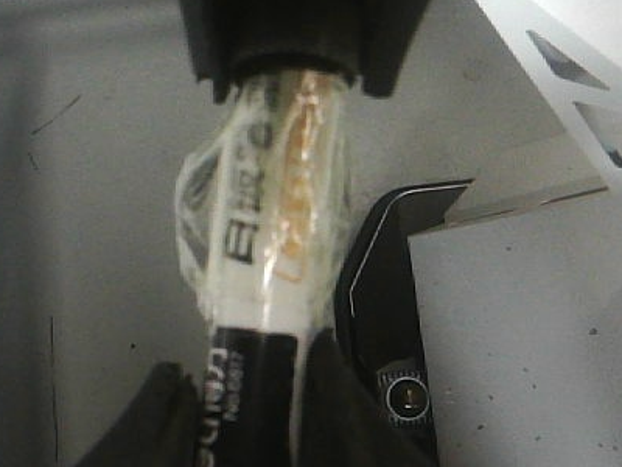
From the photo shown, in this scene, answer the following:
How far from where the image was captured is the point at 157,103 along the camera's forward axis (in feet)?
3.72

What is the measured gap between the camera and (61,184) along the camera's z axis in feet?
3.61

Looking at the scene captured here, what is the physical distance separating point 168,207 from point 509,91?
52.6 centimetres

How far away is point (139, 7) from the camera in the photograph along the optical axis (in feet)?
3.81

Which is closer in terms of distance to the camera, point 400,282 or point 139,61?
point 400,282

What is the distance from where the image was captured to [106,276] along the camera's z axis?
1.08m

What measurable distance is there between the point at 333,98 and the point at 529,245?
57.3cm

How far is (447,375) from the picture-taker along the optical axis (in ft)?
2.70

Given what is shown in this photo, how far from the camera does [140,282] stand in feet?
3.54

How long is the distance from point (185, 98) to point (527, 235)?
640mm

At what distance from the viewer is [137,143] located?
3.673ft

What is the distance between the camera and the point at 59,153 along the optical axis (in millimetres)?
1111

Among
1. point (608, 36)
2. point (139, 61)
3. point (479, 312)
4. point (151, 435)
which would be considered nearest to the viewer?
point (151, 435)

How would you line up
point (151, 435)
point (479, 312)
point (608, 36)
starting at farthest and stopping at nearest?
point (479, 312), point (608, 36), point (151, 435)

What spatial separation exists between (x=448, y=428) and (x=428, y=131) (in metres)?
0.47

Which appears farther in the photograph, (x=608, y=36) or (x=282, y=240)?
(x=608, y=36)

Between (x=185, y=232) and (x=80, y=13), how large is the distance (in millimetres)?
1141

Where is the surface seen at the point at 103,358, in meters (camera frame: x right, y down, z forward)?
(-0.293, 0.177, 1.057)

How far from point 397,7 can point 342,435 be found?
58 millimetres

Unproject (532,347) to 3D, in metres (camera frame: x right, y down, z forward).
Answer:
(0.186, 0.097, 0.661)

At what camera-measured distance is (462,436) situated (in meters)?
0.80

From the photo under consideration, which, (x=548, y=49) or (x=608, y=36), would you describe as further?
(x=548, y=49)

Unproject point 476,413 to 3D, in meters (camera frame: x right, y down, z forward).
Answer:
(0.161, 0.176, 0.761)
